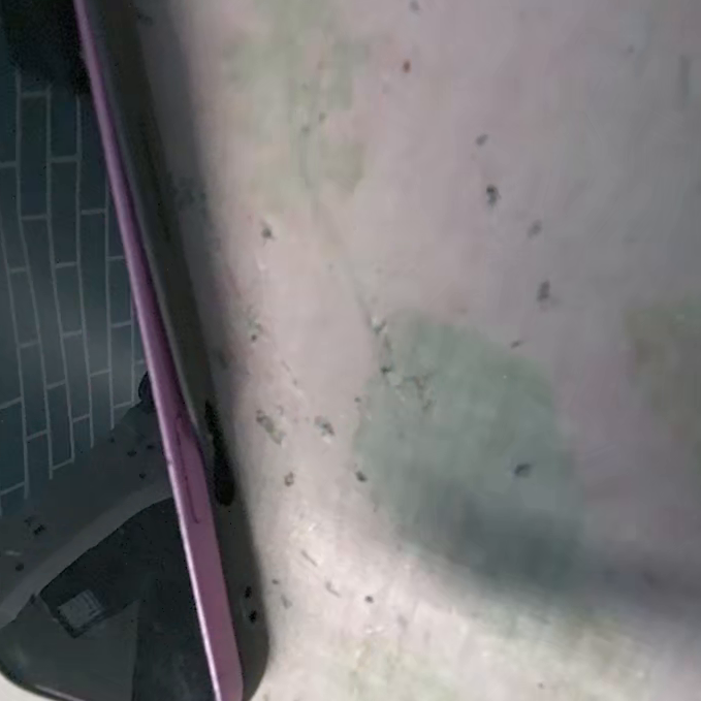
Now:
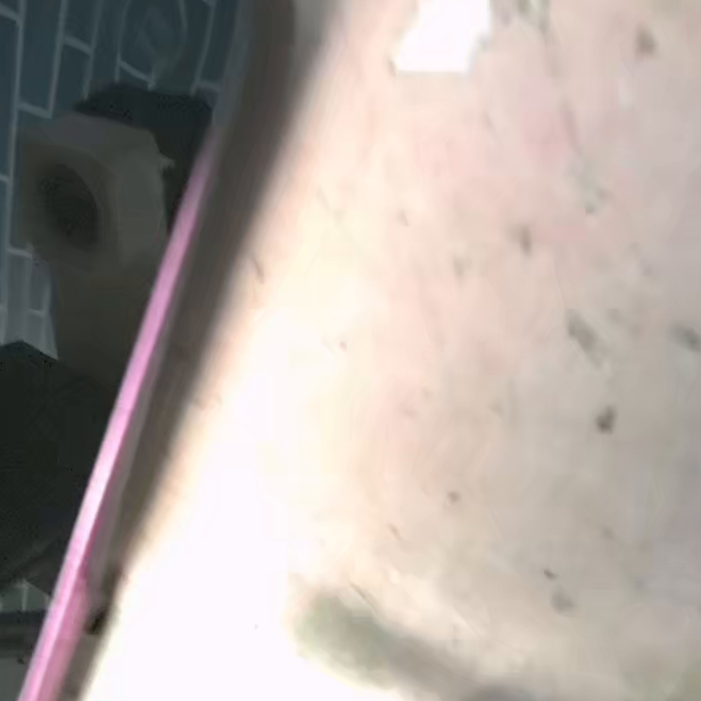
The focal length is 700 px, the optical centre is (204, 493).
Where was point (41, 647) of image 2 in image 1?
moved
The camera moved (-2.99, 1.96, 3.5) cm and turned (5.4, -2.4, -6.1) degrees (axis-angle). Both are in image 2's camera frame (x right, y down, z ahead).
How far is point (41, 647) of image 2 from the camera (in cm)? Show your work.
Same point in image 1: it moved, so can't triangulate
Estimated depth ≈ 13.2 cm
